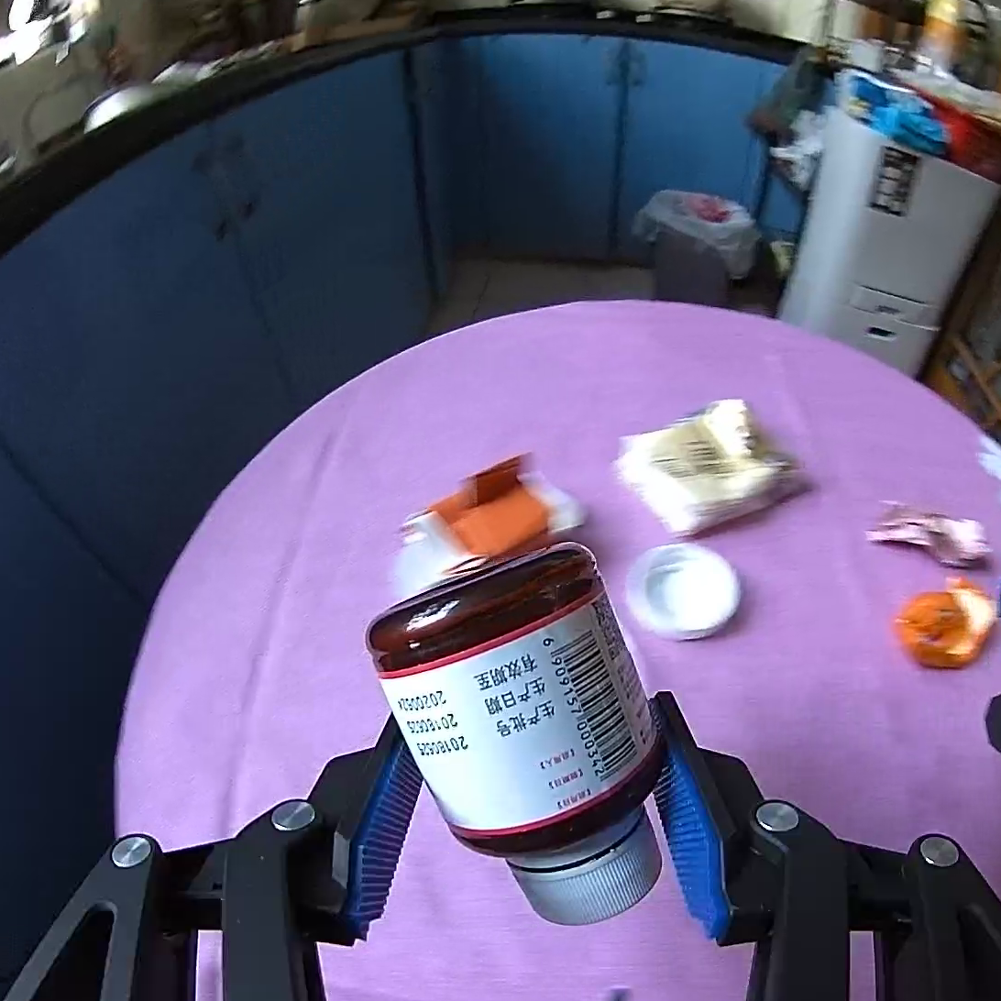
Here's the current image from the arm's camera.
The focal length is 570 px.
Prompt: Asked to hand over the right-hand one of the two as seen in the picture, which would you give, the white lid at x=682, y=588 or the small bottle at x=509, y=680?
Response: the white lid

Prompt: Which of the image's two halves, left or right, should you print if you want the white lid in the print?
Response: right

